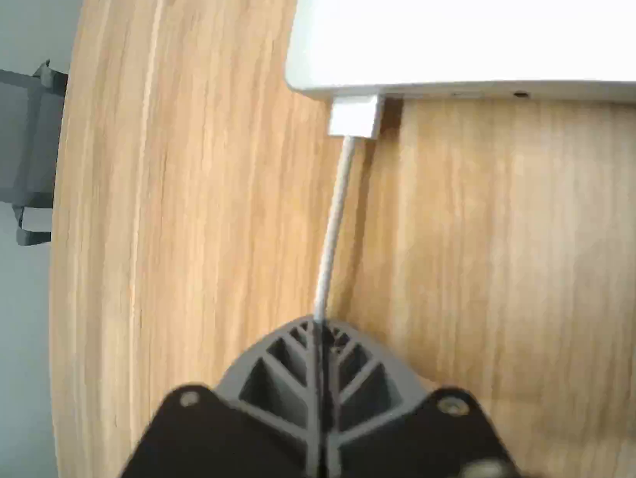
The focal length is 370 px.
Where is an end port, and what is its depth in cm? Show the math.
Position in the image: (355, 97)
Endpoints: (356, 96), (356, 138)
Span in pixels = 138 − 96 = 42 px
Physical span ≈ 1.2 cm
Depth = focal length × physical span ÷ span in pixels = 370 × 1.2 ÷ 42 = 10.6 cm
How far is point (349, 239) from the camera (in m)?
0.120
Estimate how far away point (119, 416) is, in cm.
25.6
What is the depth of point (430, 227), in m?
0.102
